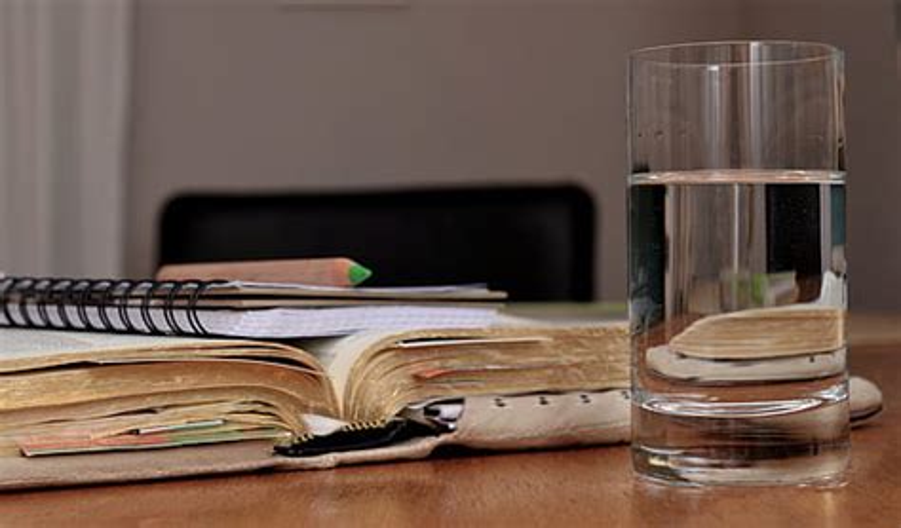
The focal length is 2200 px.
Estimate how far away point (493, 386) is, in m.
0.815
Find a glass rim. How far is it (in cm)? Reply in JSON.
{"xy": [711, 44], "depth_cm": 71.4}
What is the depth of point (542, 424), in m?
0.786
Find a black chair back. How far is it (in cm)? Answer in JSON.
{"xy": [403, 236], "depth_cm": 201.9}
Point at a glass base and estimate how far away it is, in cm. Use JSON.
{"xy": [740, 470], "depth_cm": 70.6}
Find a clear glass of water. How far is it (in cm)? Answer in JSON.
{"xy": [736, 263], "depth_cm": 70.7}
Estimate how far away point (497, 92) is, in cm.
235.1
